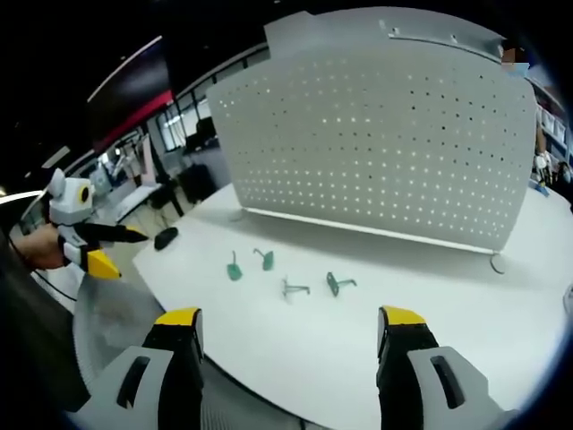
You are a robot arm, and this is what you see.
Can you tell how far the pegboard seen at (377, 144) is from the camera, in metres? 0.274
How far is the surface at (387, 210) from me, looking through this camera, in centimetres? 33.4
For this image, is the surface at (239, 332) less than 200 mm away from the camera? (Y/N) N.
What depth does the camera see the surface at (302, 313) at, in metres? 0.265
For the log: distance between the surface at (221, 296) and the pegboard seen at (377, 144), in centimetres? 38.3
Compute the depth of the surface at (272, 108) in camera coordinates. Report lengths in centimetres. 32.5
